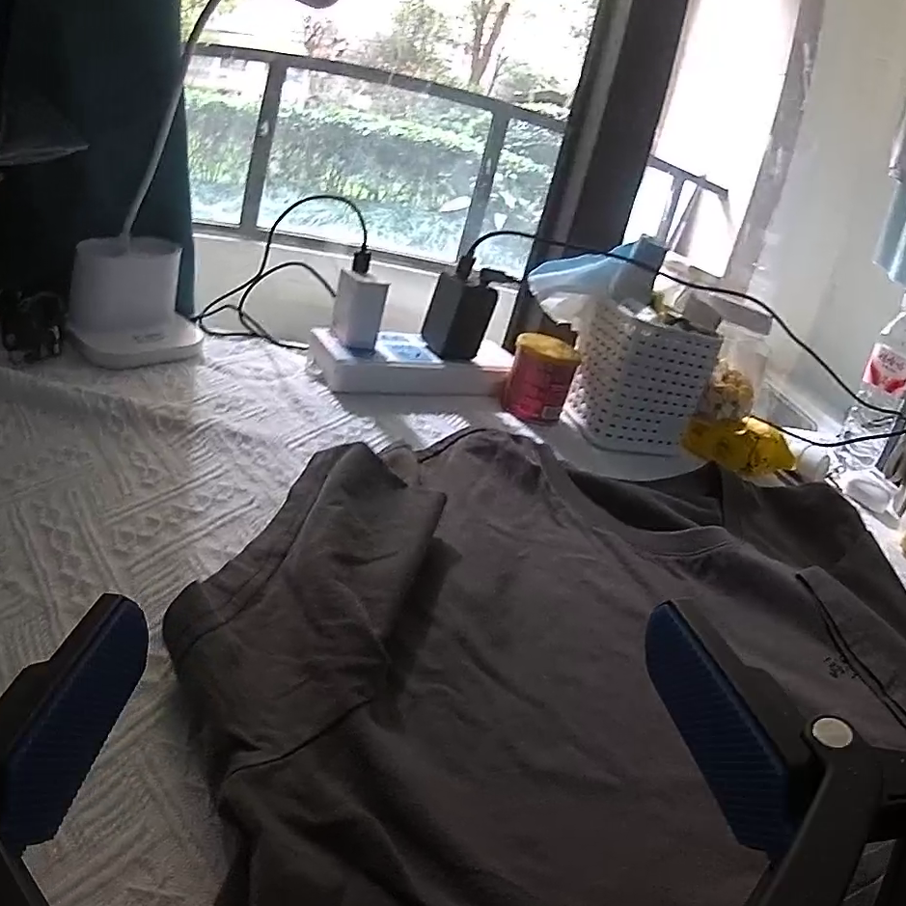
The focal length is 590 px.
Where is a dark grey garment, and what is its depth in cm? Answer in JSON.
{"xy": [490, 847], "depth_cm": 15.6}
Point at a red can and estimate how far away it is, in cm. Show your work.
Position in the image: (544, 364)
Edge pixels: (510, 369), (568, 388)
Size in pixels = √((568 - 510)² + (388 - 369)²) = 61 px
Real size ≈ 5.0 cm
Distance = focal length × real size / size in pixels = 590 × 5.0 / 61 = 48.4 cm
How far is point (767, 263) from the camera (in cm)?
194.7
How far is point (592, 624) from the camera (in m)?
0.272
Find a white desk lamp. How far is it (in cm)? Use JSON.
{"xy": [125, 319], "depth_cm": 41.4}
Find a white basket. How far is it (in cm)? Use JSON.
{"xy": [641, 381], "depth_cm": 43.9}
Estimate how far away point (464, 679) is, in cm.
22.7
